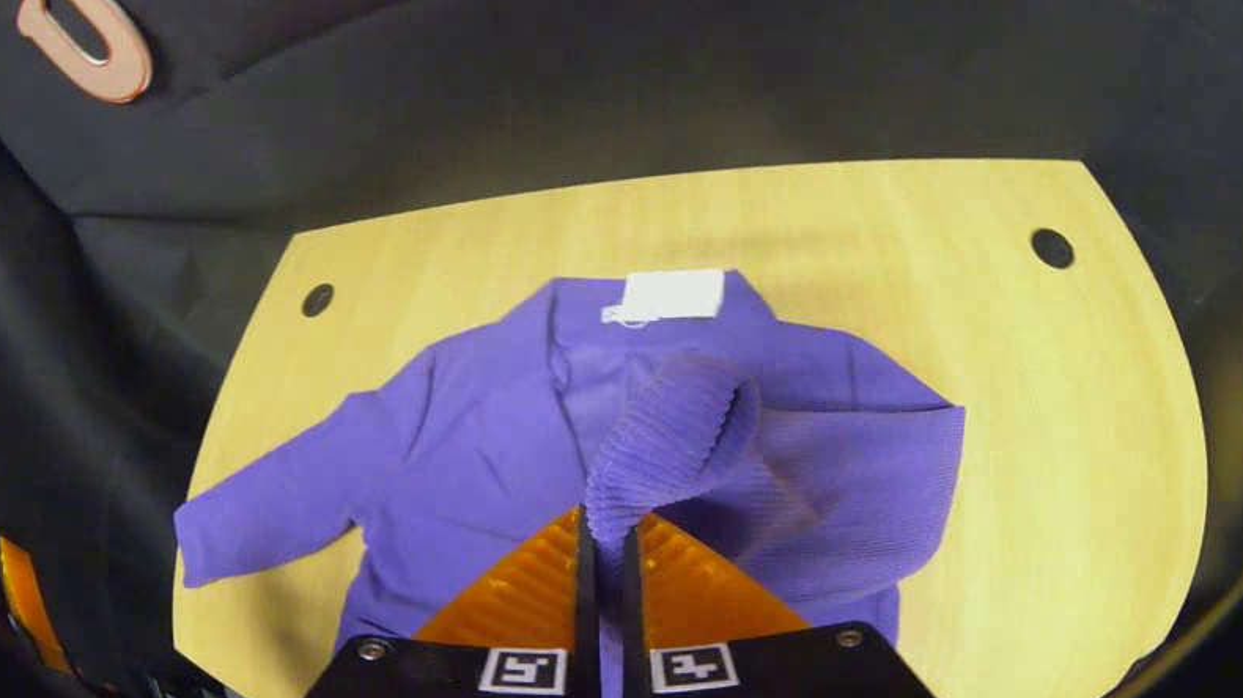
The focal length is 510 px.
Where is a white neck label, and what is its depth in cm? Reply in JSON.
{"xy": [666, 294], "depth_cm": 44.6}
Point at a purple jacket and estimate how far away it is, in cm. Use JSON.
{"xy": [510, 436], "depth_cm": 39.2}
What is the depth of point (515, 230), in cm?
56.8
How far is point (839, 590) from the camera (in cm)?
22.7
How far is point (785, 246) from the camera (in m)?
0.46
